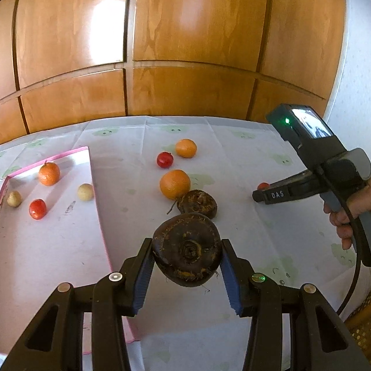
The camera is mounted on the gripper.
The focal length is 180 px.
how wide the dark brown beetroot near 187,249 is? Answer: Approximately 4.1 centimetres.
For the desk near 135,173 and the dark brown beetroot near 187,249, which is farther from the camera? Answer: The desk sits farther back.
